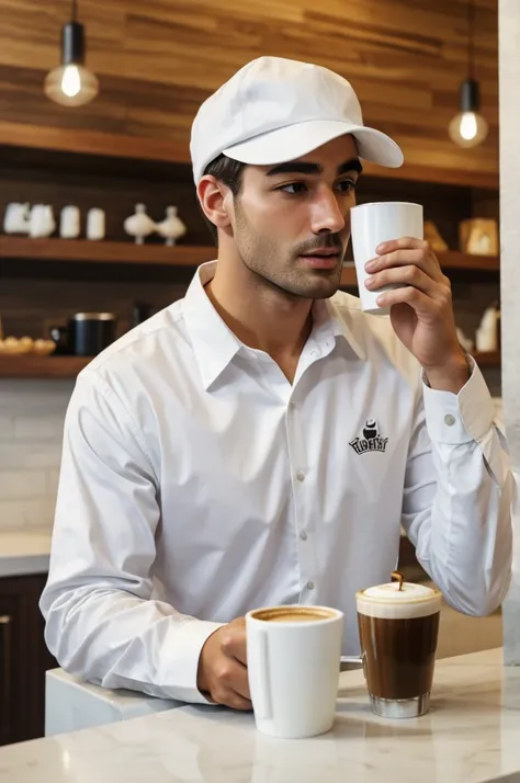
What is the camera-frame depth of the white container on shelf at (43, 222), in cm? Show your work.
Edges: (42, 204), (42, 237)
Physical size across the view ≈ 11.4 cm
Apparent size = 237 - 204 = 33 px
Focal length ≈ 1090 px
Distance from the camera = focal length × physical size / apparent size = 1090 × 11.4 / 33 = 376.5 cm
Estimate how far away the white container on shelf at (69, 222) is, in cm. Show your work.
Edges: (69, 205), (69, 239)
Physical size across the view ≈ 11.6 cm
Apparent size = 239 - 205 = 34 px
Distance from the camera = focal length × physical size / apparent size = 1090 × 11.6 / 34 = 371.9 cm
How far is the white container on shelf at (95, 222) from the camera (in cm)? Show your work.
Edges: (96, 207), (95, 240)
Physical size across the view ≈ 11.4 cm
Apparent size = √((96 - 95)² + (240 - 207)²) = 33 px
Distance from the camera = focal length × physical size / apparent size = 1090 × 11.4 / 33 = 376.5 cm
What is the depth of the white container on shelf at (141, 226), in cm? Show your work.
Edges: (134, 208), (156, 231)
Physical size across the view ≈ 11.4 cm
Apparent size = √((156 - 134)² + (231 - 208)²) = 32 px
Distance from the camera = focal length × physical size / apparent size = 1090 × 11.4 / 32 = 388.3 cm
